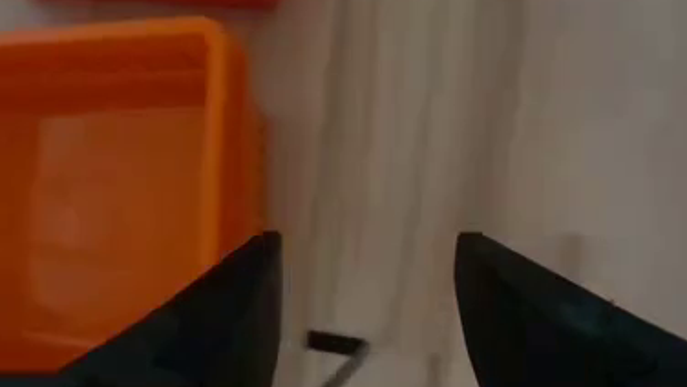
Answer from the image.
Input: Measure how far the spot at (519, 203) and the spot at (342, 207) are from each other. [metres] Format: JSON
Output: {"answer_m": 0.103}
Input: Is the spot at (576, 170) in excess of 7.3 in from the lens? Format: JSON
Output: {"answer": true}
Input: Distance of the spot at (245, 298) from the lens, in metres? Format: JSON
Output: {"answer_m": 0.078}
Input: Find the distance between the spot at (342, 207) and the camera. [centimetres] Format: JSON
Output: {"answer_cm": 36.0}
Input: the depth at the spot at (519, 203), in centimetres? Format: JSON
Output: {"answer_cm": 33.9}
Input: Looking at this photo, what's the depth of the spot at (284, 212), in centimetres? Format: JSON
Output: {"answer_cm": 36.8}
